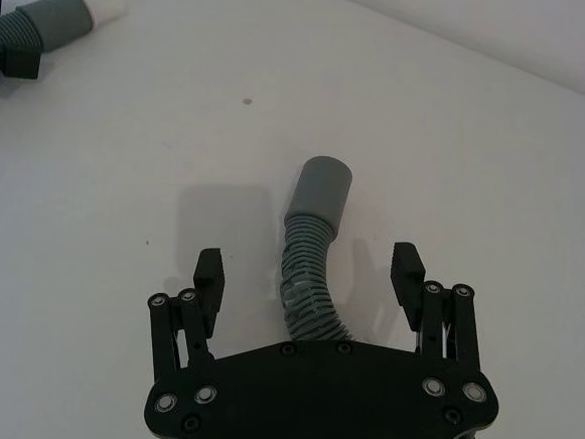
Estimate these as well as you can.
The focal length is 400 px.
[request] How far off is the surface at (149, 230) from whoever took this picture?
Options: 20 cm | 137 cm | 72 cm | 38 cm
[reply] 20 cm
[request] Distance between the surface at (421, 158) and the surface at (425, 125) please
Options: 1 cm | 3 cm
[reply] 3 cm
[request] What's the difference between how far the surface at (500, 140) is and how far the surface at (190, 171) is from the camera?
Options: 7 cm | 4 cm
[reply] 4 cm
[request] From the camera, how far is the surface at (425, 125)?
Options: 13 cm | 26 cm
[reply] 26 cm
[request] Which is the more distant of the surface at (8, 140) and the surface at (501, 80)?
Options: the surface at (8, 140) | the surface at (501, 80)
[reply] the surface at (501, 80)
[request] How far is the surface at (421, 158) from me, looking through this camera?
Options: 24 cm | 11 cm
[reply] 24 cm
